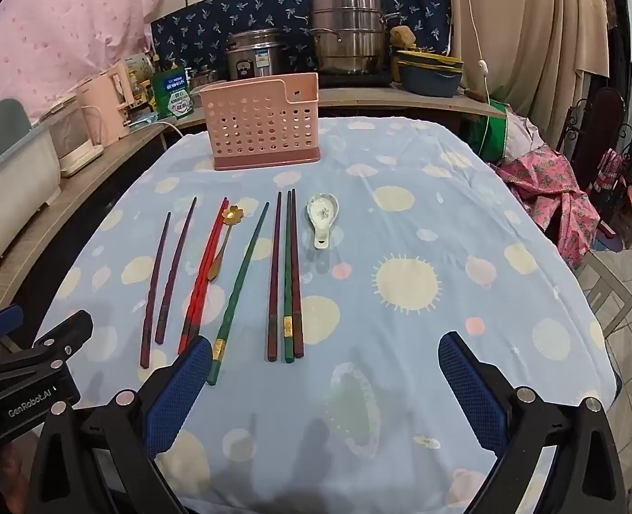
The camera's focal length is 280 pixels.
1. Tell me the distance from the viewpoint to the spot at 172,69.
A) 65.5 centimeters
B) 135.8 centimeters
A) 65.5 centimeters
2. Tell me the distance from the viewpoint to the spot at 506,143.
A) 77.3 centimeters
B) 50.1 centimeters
A) 77.3 centimeters
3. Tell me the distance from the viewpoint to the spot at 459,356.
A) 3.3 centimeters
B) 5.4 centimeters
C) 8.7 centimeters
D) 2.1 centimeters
C) 8.7 centimeters
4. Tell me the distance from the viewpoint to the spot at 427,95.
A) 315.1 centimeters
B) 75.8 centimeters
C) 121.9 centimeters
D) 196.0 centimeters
B) 75.8 centimeters
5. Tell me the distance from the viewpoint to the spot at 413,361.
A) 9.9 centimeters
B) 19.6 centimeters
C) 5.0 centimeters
B) 19.6 centimeters
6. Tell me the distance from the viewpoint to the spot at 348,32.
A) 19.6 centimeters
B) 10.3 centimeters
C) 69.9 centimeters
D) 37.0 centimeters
C) 69.9 centimeters
